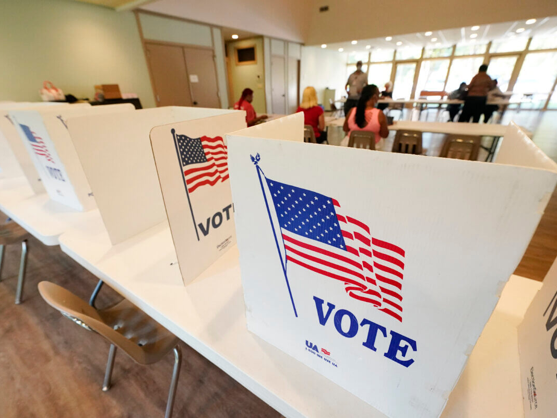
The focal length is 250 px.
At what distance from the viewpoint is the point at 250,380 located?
631 mm

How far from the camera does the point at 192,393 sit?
127 cm

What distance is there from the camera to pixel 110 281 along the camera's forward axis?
949 millimetres

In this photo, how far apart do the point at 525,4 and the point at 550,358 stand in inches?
335

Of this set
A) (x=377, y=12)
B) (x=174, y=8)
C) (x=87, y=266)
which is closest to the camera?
(x=87, y=266)

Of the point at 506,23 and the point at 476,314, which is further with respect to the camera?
the point at 506,23

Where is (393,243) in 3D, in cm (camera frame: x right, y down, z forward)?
(18, 6, 41)

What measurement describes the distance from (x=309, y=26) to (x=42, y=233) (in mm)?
9529

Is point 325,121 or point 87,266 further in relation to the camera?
point 325,121

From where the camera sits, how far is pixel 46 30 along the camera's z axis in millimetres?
3333

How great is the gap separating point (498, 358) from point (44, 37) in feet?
17.5

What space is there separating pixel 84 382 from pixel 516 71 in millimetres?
14257

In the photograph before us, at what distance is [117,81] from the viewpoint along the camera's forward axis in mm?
4155

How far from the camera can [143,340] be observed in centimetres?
111

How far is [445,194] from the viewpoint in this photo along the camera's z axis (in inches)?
13.4

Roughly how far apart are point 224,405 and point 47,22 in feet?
16.3

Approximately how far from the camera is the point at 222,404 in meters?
1.23

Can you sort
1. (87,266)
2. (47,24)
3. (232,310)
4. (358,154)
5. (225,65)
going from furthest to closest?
1. (225,65)
2. (47,24)
3. (87,266)
4. (232,310)
5. (358,154)

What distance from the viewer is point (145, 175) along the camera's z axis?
1.17m

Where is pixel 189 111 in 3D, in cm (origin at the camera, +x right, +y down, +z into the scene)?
(-43, -47, 119)

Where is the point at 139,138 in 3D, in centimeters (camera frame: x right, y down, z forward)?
(-62, -32, 111)

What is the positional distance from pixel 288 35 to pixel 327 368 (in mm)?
8802

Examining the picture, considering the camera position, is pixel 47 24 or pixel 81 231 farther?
pixel 47 24
